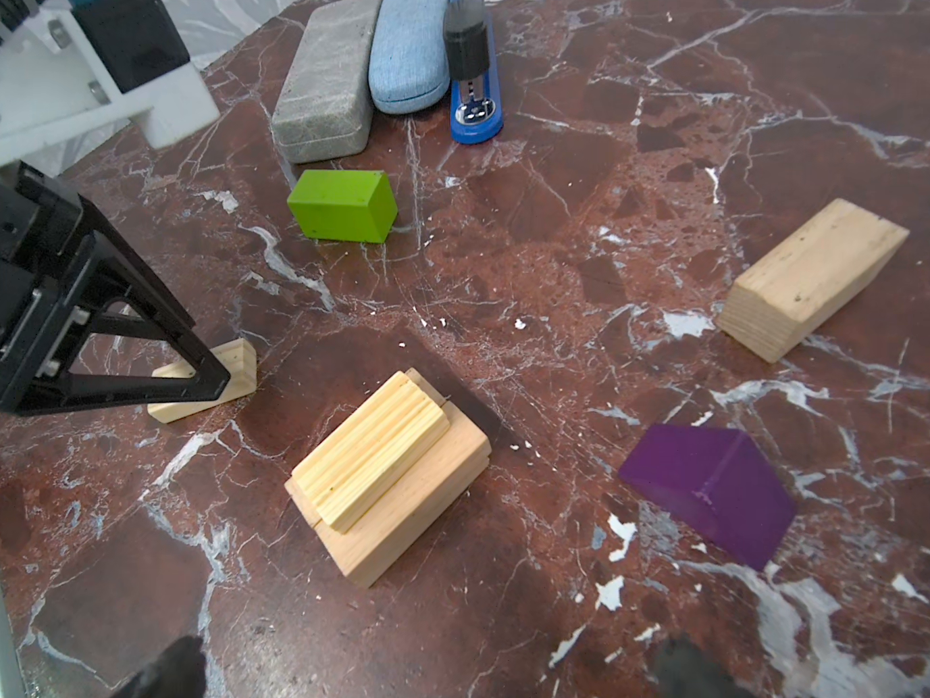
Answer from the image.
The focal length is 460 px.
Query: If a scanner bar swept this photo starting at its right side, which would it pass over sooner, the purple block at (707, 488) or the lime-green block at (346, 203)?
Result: the purple block
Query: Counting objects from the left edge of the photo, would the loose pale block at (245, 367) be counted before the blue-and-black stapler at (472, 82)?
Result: yes
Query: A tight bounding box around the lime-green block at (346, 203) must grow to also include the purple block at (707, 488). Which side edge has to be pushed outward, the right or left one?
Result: right
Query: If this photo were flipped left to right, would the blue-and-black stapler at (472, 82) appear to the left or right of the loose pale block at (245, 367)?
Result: left
